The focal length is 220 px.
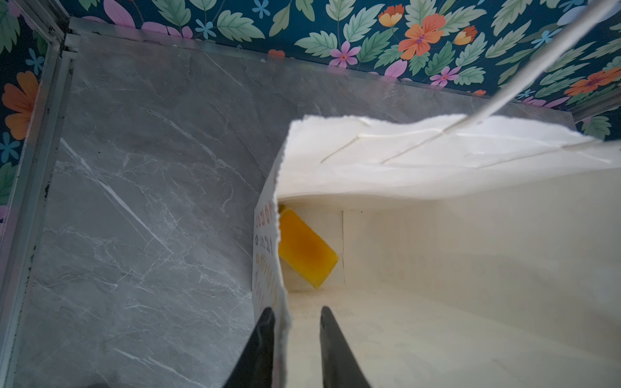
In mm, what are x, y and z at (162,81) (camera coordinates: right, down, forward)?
(-209, -166, 336)

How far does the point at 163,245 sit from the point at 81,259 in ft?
0.295

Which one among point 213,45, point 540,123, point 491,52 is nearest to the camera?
point 540,123

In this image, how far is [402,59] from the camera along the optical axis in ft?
1.436

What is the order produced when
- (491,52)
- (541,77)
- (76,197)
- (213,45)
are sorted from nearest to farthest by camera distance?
(76,197)
(213,45)
(491,52)
(541,77)

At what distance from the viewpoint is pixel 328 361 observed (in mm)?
70

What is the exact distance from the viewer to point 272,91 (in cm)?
38.0

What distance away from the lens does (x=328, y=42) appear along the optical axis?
395 mm

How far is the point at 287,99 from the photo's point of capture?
383 mm

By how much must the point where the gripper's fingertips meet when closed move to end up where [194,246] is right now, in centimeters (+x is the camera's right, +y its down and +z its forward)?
(-14.1, 1.4, 20.5)

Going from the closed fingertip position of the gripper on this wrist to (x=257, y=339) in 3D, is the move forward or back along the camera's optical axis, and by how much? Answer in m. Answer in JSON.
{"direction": "back", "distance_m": 0.020}

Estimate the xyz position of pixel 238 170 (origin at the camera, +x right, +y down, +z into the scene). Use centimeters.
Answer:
(-9.2, -3.6, 33.5)

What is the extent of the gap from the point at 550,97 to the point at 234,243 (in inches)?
33.01

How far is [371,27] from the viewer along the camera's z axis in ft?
1.223

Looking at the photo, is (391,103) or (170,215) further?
(391,103)

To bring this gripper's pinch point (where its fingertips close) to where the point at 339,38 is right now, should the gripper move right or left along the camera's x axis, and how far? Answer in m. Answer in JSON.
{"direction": "right", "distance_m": 0.076}

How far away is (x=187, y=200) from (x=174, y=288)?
0.360 ft

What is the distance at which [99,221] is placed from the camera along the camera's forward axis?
27.8cm

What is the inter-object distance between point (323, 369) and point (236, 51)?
450 mm

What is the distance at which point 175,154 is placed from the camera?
0.318m

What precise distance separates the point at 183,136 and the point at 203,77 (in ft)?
0.342

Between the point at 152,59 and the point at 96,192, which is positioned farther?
the point at 152,59

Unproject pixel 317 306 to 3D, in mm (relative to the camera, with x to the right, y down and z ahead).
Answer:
(22, 114, 240)

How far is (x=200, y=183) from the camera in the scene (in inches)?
12.50

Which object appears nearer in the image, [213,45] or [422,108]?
[213,45]

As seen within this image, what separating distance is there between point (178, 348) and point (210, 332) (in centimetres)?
4.0

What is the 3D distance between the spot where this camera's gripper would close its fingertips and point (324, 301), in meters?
0.174
